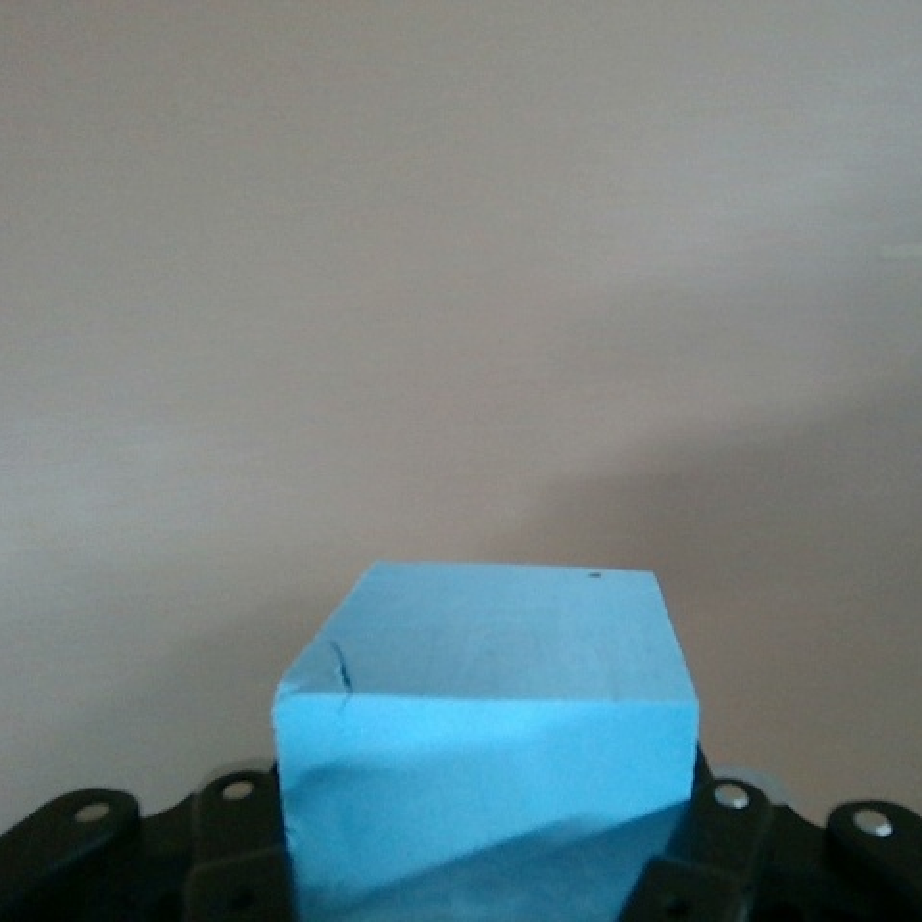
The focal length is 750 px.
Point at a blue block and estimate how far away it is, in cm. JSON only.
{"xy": [475, 709], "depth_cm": 9.9}
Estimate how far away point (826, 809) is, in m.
0.288
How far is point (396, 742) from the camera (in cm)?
9.9
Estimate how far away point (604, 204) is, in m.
0.261
